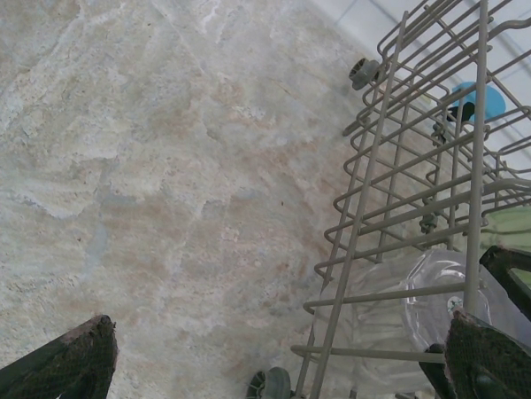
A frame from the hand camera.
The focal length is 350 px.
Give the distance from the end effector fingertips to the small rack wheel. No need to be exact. 143 millimetres.
